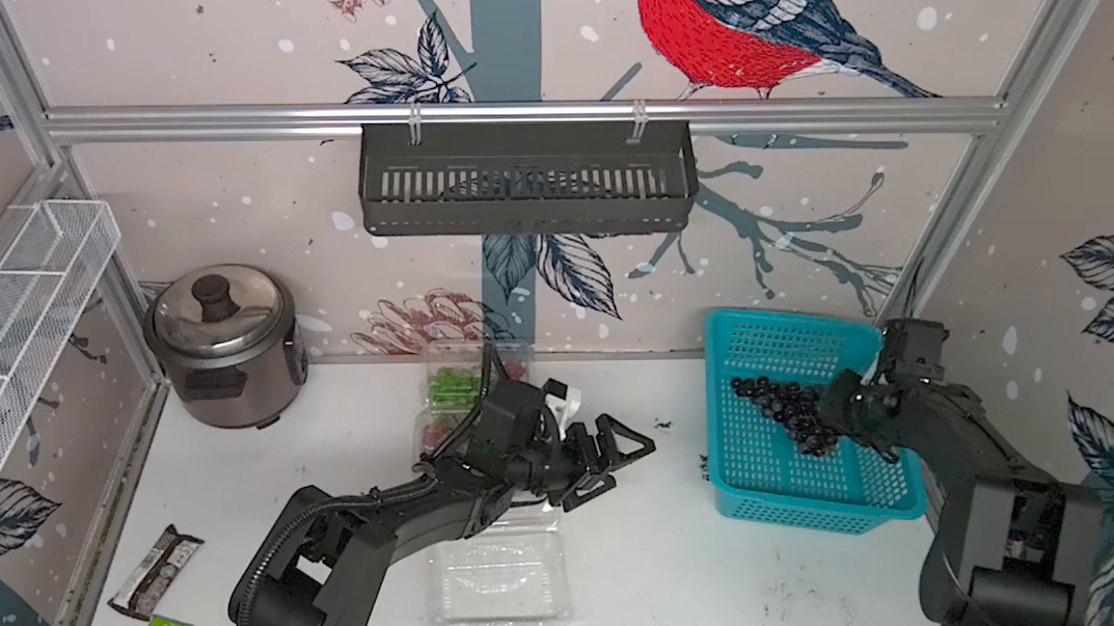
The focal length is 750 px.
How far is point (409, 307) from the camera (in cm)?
122.0
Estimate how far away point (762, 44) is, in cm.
90.9
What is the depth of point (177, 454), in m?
1.130
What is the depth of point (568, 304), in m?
1.212
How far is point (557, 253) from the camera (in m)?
1.148
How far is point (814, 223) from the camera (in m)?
1.109
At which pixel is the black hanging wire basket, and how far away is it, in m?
(418, 179), 0.957 m
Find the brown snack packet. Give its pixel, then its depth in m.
(154, 575), 0.972 m
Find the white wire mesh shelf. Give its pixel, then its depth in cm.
(44, 268), 91.2 cm
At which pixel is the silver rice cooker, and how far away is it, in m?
(229, 342), 1.014 m
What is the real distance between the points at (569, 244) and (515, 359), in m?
0.193
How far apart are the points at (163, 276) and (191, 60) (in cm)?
34.9
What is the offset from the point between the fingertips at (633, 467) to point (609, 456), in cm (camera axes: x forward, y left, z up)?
-9.5, 4.6, 1.8
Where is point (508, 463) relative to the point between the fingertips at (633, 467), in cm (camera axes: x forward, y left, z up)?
-12.4, 15.9, 1.2
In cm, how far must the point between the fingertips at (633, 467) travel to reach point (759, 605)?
24.3
